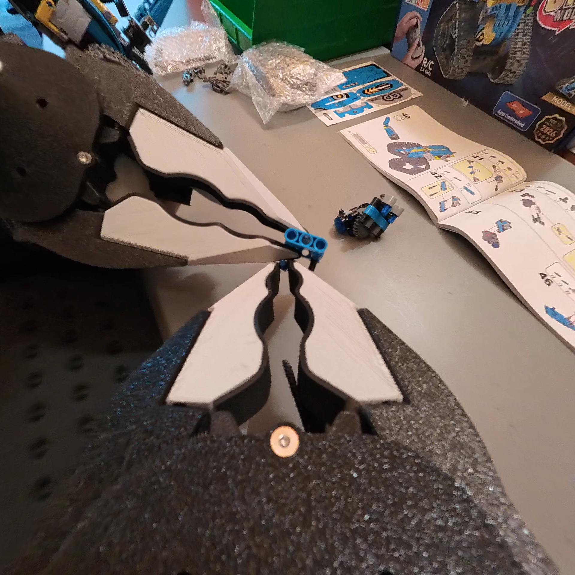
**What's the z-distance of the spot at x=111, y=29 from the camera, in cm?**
27.5

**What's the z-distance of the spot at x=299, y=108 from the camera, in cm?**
35.5

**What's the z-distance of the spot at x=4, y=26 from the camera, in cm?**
110.1

